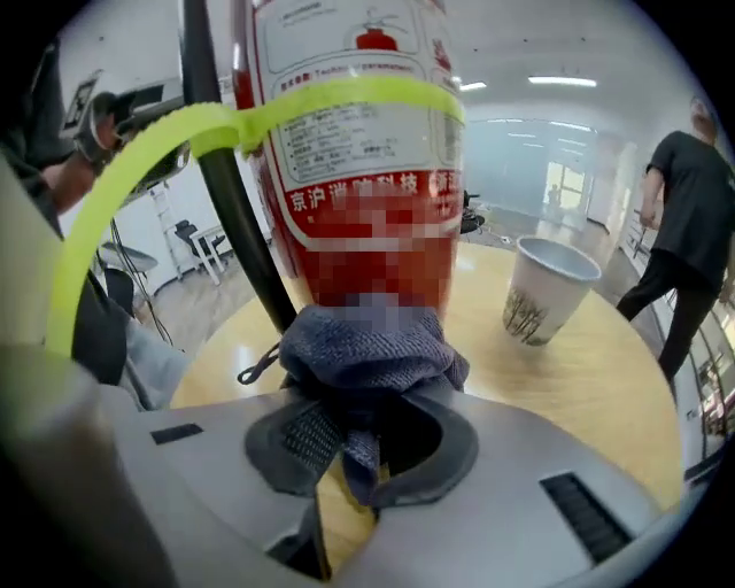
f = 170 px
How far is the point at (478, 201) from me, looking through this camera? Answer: Its depth is about 407.6 cm.
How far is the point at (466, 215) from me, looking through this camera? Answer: Its depth is about 125.9 cm.
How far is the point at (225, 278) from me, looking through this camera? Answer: Its depth is about 221.3 cm.
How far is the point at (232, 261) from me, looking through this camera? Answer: Its depth is about 276.7 cm.
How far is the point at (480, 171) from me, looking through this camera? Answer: Its depth is about 358.4 cm.
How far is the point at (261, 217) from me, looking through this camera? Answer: Its depth is about 339.0 cm.
